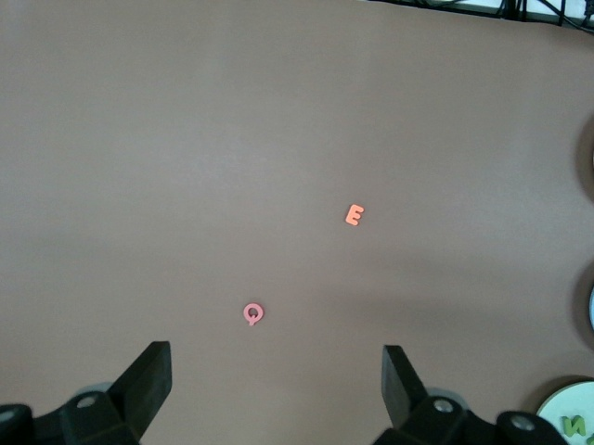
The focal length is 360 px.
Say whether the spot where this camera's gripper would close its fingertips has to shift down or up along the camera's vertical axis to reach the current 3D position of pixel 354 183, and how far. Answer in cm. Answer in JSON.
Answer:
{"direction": "up", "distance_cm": 13.5}

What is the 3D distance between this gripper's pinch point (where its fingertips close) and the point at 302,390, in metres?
0.51

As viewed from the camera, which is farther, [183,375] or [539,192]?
[183,375]

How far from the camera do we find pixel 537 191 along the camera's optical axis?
58.2cm

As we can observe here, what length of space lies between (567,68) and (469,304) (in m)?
0.41

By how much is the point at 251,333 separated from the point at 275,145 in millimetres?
327

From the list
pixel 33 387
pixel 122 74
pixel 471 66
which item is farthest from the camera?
pixel 33 387

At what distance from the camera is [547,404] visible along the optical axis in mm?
591

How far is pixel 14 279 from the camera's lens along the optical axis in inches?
25.52

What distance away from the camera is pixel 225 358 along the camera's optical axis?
24.91 inches

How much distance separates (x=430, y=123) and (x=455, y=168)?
84mm

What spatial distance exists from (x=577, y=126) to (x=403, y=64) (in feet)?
0.97

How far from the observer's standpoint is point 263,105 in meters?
0.60

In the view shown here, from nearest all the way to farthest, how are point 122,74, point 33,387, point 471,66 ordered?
point 471,66 < point 122,74 < point 33,387

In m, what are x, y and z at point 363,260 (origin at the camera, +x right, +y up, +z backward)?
(0.107, -0.058, -0.607)

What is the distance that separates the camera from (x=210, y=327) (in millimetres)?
631

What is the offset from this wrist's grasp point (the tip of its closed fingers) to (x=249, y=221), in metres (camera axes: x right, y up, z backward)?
(-0.076, 0.071, -0.451)

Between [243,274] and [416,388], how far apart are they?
525 mm

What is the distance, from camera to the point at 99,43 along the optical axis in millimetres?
614

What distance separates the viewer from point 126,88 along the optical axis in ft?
2.02

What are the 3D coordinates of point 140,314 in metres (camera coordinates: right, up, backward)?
(-0.284, -0.157, -0.637)

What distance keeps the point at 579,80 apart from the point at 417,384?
0.67 meters

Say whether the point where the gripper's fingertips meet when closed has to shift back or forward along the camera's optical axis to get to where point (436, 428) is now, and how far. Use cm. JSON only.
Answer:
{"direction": "back", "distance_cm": 7.0}

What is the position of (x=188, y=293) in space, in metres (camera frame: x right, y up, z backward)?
(-0.195, -0.118, -0.630)

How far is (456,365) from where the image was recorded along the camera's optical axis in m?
0.61

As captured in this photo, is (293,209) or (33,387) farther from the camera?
(33,387)
